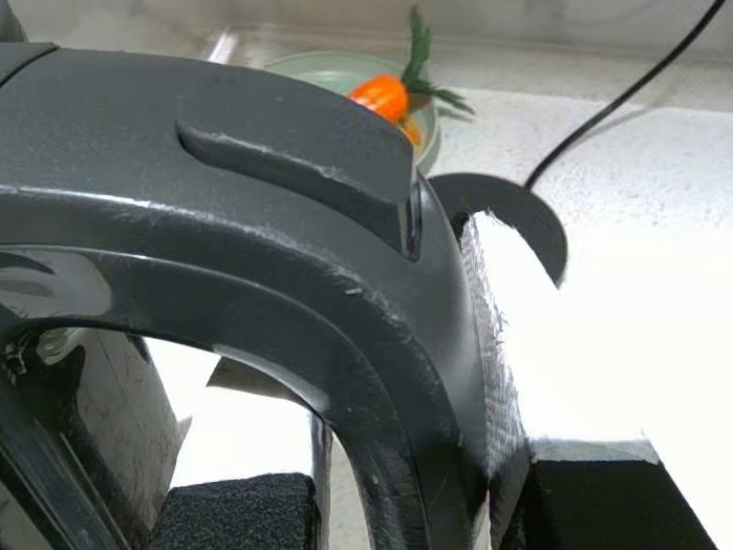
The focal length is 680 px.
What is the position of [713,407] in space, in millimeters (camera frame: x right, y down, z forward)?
(217, 83, 437)

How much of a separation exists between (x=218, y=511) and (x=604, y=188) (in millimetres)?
536

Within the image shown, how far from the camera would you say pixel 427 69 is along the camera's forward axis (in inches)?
24.86

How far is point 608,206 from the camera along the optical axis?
54.9 cm

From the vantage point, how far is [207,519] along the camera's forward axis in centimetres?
7.6

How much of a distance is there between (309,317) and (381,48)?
596mm

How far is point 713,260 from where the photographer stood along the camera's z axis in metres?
0.51

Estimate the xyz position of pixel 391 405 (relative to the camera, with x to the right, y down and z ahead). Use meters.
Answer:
(0.003, 0.015, 0.081)

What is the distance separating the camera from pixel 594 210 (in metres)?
0.55

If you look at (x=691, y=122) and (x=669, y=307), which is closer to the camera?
(x=669, y=307)

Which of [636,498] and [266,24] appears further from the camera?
[266,24]

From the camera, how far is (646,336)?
472 mm

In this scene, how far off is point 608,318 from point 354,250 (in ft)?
1.44

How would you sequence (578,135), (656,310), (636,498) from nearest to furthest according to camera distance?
1. (636,498)
2. (656,310)
3. (578,135)

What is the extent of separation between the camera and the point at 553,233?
51.8 cm

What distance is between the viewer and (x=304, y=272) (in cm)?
7.4

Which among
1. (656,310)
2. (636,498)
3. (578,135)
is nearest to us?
(636,498)

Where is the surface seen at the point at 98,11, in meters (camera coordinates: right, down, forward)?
(-0.171, -0.168, 0.424)

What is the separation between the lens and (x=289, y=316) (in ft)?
0.26

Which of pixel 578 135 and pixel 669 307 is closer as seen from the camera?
pixel 669 307

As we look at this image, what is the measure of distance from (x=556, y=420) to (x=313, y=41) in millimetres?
610

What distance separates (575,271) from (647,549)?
0.46 m

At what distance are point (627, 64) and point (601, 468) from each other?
0.60 metres
